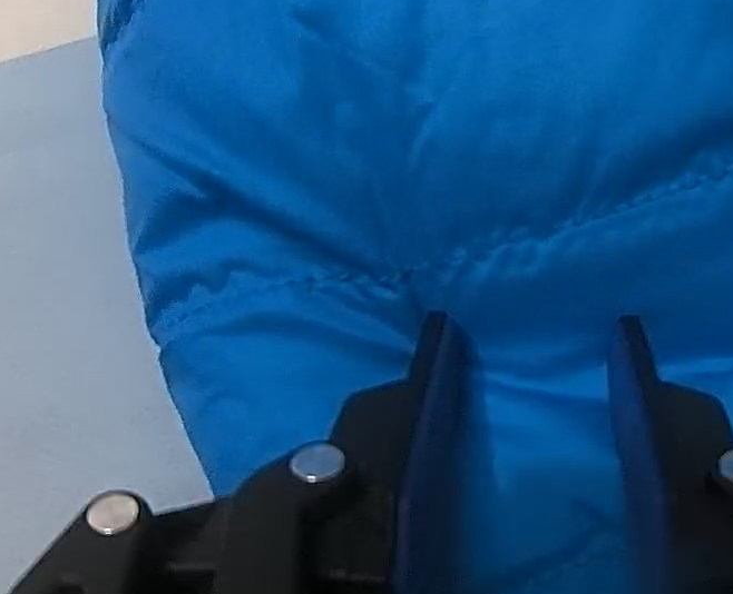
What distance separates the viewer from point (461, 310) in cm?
11.5

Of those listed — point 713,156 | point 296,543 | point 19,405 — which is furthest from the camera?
point 19,405

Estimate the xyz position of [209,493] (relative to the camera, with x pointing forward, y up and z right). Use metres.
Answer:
(0.166, -0.050, -0.041)

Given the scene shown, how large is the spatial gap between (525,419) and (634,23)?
71 mm

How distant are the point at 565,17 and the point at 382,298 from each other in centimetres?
5.7

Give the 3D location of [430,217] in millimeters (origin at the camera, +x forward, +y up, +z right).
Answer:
(112, 13, 11)

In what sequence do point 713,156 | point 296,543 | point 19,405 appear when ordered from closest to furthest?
point 296,543 → point 713,156 → point 19,405

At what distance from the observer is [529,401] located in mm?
114

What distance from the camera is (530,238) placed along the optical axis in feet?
0.362

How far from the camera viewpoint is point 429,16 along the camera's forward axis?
0.108 m

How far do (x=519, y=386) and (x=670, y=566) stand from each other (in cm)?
5.4

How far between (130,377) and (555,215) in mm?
115

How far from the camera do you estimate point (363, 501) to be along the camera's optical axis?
3.11 inches

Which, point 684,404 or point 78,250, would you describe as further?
point 78,250

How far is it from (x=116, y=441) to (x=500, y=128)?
0.124 m

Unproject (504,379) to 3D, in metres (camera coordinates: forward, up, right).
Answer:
(0.117, -0.015, 0.023)

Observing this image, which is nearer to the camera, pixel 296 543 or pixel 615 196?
pixel 296 543

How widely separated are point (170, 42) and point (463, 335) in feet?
0.250

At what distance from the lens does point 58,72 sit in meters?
0.176

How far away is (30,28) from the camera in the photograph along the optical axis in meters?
0.178

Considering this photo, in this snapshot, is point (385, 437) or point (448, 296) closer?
point (385, 437)

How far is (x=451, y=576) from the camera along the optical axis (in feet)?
0.348

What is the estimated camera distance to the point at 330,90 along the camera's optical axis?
4.40 inches
